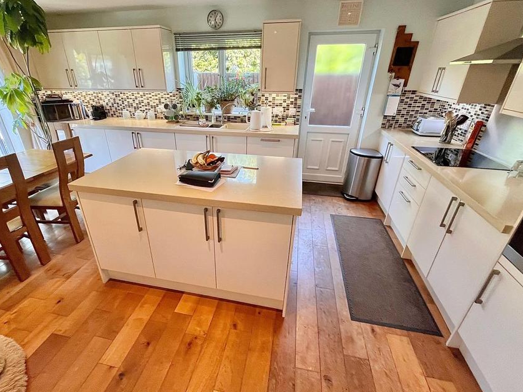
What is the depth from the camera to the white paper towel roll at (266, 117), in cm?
310.4
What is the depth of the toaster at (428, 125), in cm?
270.3
